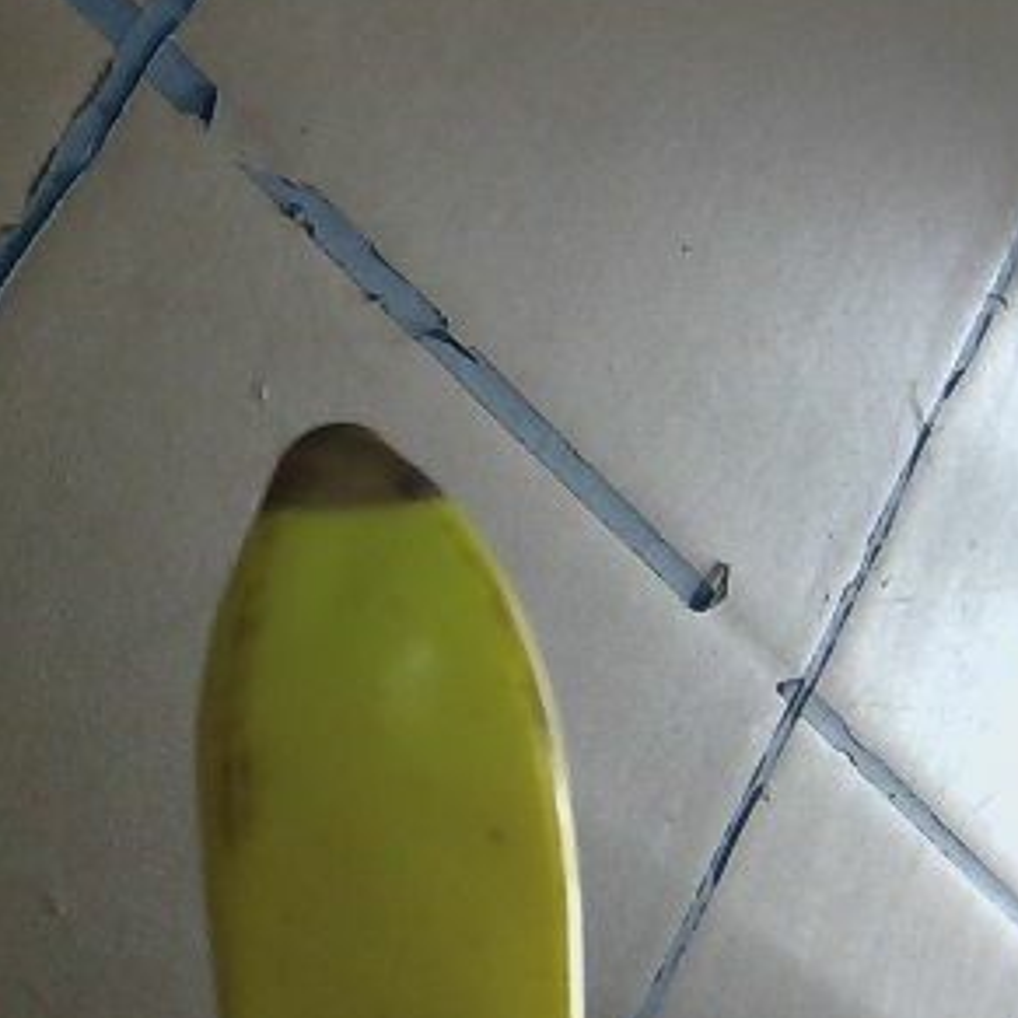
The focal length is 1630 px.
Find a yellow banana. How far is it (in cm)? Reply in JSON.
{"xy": [379, 743], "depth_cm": 12.8}
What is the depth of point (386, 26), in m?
0.382
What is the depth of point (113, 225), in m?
0.342
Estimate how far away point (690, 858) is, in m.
0.566
